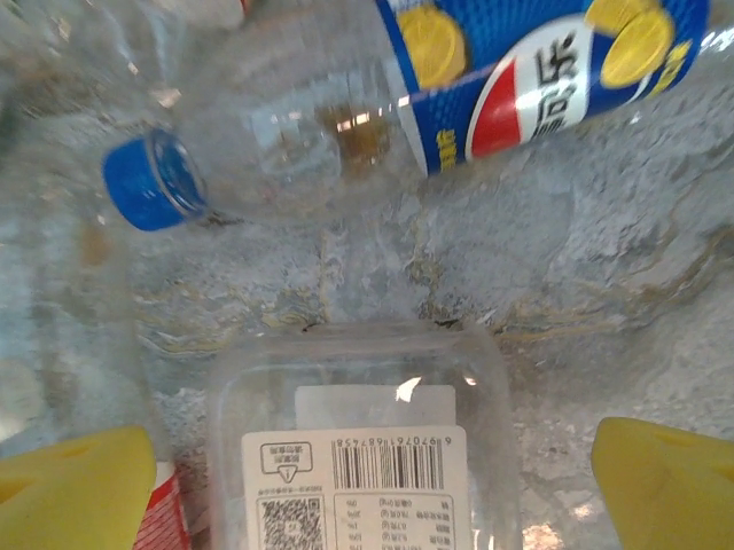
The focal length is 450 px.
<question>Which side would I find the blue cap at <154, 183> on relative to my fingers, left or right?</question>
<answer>Confirmed: left.</answer>
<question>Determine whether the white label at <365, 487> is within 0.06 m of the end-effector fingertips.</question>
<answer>Yep</answer>
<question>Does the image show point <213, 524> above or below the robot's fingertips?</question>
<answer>Point <213, 524> appears below the robot's fingertips in the image.</answer>
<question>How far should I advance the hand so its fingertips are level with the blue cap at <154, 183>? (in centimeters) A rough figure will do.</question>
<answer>I'd say 7 cm.</answer>
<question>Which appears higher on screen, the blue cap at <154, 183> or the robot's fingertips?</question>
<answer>In the picture, the blue cap at <154, 183> appears higher than the robot's fingertips.</answer>
